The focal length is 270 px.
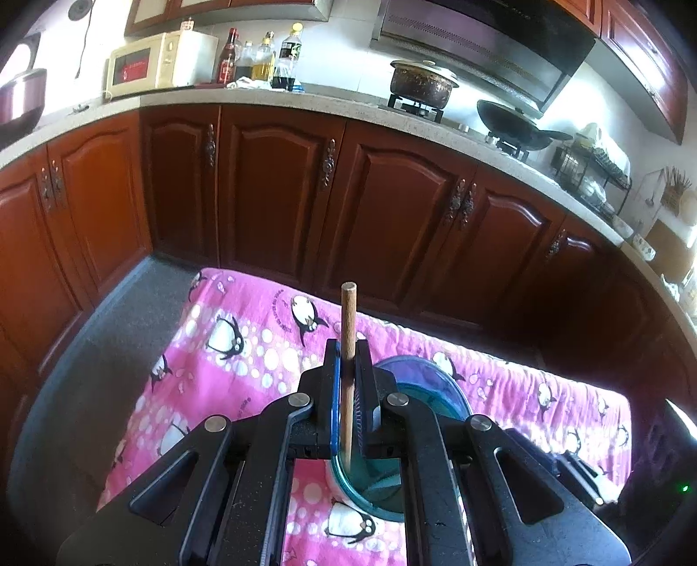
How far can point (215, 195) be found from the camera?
2.711ft

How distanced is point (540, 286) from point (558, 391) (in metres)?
0.73

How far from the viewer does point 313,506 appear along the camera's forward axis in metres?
0.20

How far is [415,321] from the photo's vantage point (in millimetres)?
1074

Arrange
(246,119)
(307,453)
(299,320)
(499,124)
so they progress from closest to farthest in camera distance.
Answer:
(307,453), (299,320), (246,119), (499,124)

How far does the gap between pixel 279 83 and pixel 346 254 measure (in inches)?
26.52

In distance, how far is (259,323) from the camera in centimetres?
31.0

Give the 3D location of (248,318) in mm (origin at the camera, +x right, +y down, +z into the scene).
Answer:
(-117, 41, 311)

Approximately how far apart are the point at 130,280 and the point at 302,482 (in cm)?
117.1

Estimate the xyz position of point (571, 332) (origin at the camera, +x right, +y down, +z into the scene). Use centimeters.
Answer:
(107.1, 22.5, 91.8)

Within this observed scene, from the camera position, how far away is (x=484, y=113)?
763mm

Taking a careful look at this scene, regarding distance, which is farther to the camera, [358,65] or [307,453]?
[358,65]

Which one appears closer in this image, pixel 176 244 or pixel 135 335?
pixel 135 335

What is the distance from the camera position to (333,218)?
839 mm

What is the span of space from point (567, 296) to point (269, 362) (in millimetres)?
1195

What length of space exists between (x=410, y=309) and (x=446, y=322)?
0.566 ft

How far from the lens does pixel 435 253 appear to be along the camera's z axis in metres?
0.86

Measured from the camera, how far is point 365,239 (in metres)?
0.88

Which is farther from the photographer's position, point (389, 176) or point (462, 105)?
point (462, 105)

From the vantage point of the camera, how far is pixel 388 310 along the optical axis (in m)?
1.06

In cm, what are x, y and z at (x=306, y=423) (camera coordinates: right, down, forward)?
(-1.2, 4.3, 7.6)

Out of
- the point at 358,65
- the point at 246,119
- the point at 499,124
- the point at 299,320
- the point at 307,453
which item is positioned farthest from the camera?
the point at 358,65

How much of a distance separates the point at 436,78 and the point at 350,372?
0.92 m
